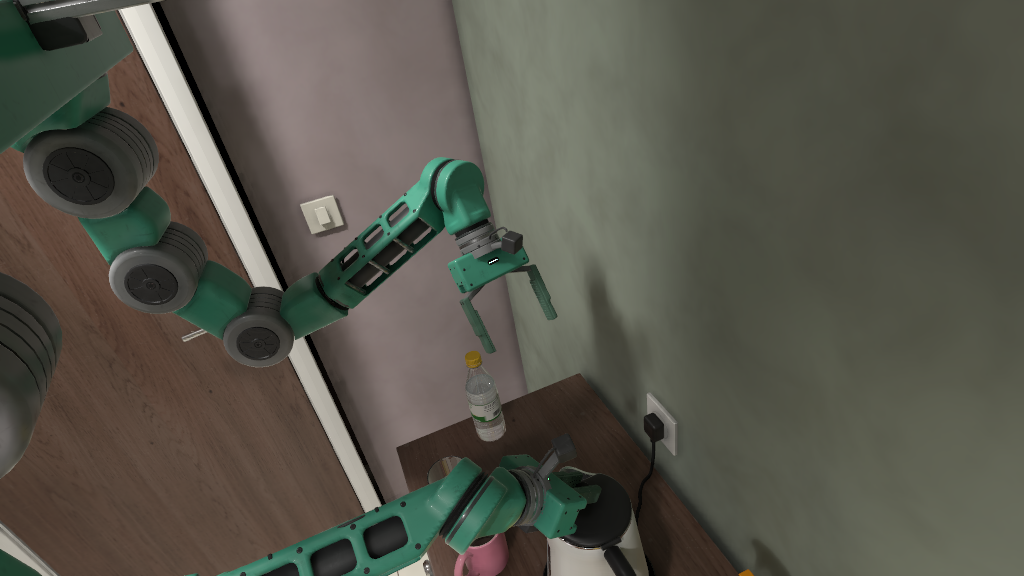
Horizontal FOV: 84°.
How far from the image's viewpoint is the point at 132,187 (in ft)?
2.316

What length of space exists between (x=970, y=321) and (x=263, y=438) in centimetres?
161.9

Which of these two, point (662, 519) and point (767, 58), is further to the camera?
point (662, 519)

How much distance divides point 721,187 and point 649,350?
0.391 m

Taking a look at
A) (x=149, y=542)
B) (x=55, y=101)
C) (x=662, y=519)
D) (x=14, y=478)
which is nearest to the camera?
(x=55, y=101)

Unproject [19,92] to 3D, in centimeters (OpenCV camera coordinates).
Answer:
(-34.2, -13.6, 39.4)

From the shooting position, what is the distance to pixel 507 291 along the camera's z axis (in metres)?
1.801

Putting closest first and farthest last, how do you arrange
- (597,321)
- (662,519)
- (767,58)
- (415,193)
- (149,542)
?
(767,58) → (415,193) → (662,519) → (597,321) → (149,542)

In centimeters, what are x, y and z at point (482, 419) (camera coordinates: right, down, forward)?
(-6.0, 26.9, 116.2)

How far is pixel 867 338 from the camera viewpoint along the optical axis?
20.38 inches

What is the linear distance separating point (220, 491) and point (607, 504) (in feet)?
4.312

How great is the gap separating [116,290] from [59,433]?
2.936ft

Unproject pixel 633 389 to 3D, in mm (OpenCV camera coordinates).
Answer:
(233, 195, 1090)

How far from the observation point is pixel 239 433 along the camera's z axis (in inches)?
61.45

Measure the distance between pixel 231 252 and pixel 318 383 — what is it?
43.6 cm

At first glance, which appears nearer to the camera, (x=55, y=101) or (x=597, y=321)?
(x=55, y=101)

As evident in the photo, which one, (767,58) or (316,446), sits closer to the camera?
(767,58)

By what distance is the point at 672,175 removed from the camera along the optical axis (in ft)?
2.375

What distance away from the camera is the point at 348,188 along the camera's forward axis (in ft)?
4.791

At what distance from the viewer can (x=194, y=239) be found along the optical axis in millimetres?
837

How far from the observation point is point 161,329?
134.8cm

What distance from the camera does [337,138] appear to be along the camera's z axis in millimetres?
1393

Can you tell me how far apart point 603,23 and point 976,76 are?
0.482 m
